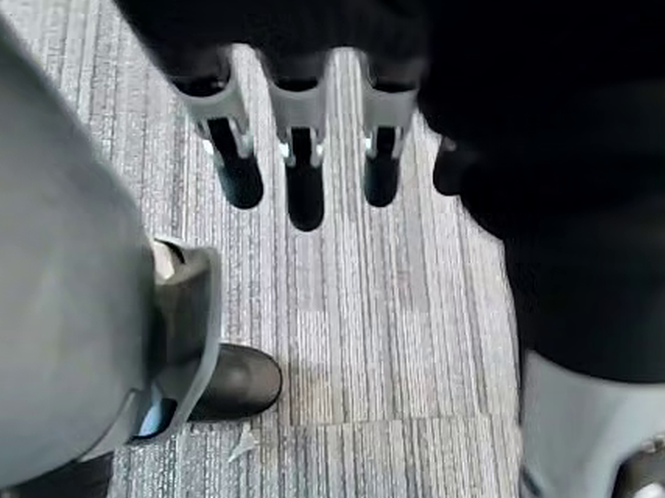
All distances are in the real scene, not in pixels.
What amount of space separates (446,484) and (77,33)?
567 millimetres

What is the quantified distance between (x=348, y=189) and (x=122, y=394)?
0.417 m

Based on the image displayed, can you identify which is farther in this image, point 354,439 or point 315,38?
point 354,439

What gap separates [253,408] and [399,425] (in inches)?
5.66

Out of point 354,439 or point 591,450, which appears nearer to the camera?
point 591,450

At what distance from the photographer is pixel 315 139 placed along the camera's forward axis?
14.6cm

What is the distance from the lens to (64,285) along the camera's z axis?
0.343ft

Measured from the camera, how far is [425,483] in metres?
0.423

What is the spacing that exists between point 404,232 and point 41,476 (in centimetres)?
44.9

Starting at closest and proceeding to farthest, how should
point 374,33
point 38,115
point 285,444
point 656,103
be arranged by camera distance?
point 656,103
point 374,33
point 38,115
point 285,444

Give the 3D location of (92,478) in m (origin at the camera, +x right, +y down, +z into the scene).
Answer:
(-0.062, 0.059, 0.119)

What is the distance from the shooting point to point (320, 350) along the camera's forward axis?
452 mm

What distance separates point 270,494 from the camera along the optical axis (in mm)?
396

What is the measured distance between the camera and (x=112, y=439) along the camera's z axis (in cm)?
12.9

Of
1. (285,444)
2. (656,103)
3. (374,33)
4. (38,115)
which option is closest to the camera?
(656,103)

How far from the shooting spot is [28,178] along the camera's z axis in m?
0.095

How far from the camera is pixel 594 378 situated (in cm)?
6.2

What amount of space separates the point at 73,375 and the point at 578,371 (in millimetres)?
104

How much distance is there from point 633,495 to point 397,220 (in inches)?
18.12

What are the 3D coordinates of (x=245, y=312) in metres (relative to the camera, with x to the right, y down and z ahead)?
(-0.083, 0.061, 0.450)

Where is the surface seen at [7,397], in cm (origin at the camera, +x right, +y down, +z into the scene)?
(-6.2, 2.9, 9.0)

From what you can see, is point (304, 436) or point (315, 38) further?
point (304, 436)

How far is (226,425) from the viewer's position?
0.408 metres
